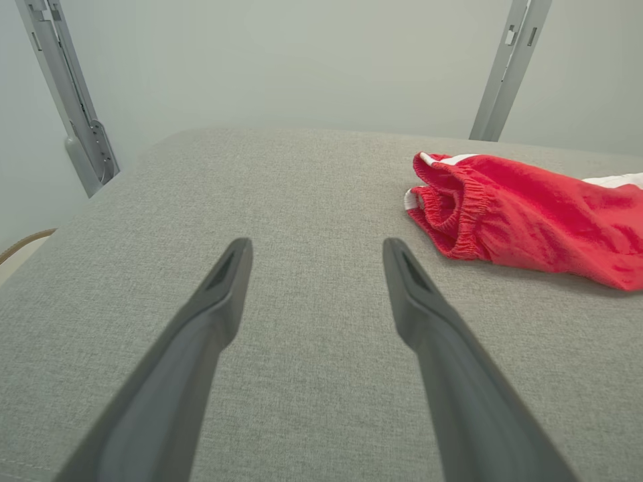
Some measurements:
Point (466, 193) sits 10.2 in from the camera.
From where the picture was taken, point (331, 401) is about 8.1 in away.
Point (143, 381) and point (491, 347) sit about 9.3 in from each other.
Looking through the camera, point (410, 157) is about 16.9 in away.
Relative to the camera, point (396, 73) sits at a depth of 28.4 in.
